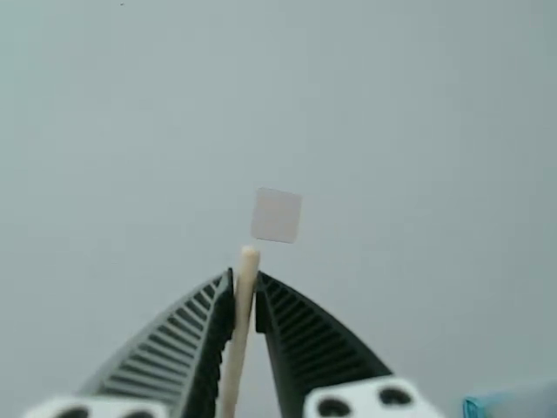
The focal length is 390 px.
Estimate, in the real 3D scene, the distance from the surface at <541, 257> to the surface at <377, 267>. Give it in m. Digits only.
0.260
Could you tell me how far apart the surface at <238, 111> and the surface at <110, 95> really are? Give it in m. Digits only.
0.129
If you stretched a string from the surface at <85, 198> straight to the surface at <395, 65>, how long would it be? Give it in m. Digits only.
0.383
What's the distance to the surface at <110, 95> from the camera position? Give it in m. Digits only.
0.395
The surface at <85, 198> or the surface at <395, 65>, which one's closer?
surface at <85, 198>
